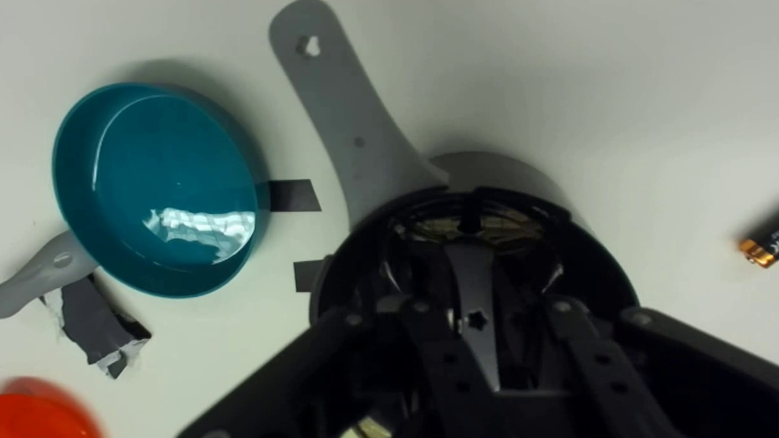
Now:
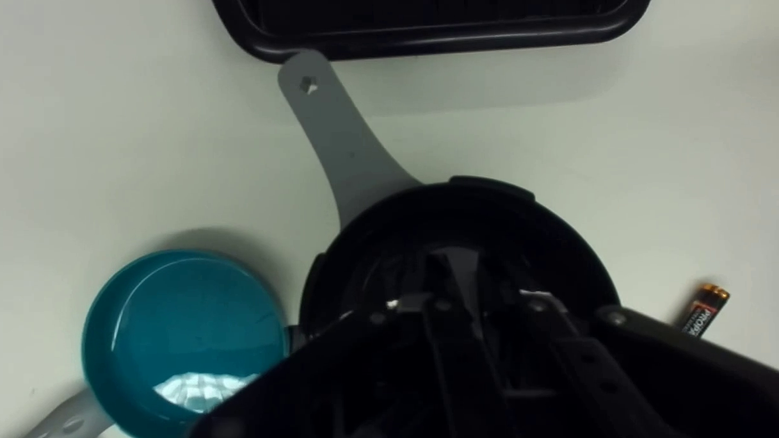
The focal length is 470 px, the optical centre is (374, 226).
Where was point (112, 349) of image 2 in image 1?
[93, 189]
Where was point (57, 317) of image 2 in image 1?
[38, 151]
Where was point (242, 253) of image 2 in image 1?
[216, 91]
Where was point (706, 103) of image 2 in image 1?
out of view
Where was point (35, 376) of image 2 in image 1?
[31, 208]
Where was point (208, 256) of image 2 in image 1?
[173, 93]
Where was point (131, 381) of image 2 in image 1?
[114, 221]
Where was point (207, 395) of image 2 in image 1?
[192, 244]
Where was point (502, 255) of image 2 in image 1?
moved
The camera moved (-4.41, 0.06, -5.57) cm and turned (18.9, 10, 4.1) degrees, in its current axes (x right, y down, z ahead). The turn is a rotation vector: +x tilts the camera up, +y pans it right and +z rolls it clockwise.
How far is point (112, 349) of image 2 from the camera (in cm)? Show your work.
Match in image 1: (93, 189)
Lens distortion: small
Corrected for the turn = (93, 189) rotated by (-18.9, -10, -4.1) degrees = (-44, 381)
Parallax in x = -44 - 112 = -156 px
Pixels from centre = -44 - 374 = -418 px
Depth = (focal length × move right - pixels from centre × move ahead) / parallax = (470 × (-4.41) - (-418) × (-5.57)) / (-156) = (-2072.7 - 2328.26) / (-156) = -4400.96 / (-156) = 28.2 cm
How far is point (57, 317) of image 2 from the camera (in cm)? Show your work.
Match in image 1: (38, 151)
Lens distortion: small
Corrected for the turn = (38, 151) rotated by (-18.9, -10, -4.1) degrees = (-110, 340)
Parallax in x = -110 - 57 = -167 px
Pixels from centre = -110 - 374 = -484 px
Depth = (focal length × move right - pixels from centre × move ahead) / parallax = (470 × (-4.41) - (-484) × (-5.57)) / (-167) = (-2072.7 - 2695.88) / (-167) = -4768.58 / (-167) = 28.6 cm
